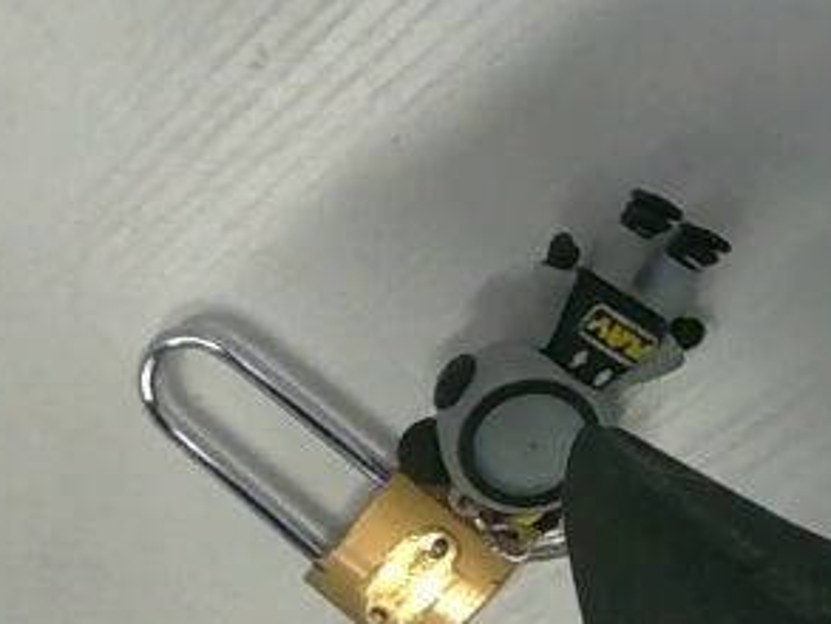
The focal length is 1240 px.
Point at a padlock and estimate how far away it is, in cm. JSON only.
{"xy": [409, 568], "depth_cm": 21.6}
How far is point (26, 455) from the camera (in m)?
0.249
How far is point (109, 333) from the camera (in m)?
0.235
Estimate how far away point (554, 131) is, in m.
0.195
